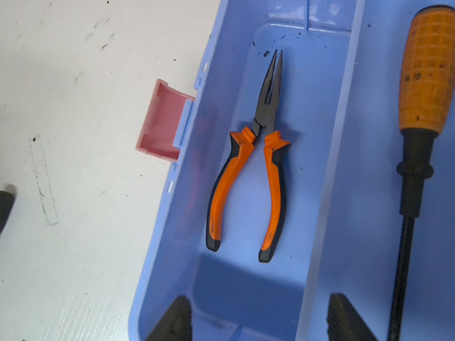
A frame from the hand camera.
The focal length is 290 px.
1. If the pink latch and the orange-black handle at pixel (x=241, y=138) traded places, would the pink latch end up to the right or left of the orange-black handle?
Right
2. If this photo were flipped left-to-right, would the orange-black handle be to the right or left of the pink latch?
Left
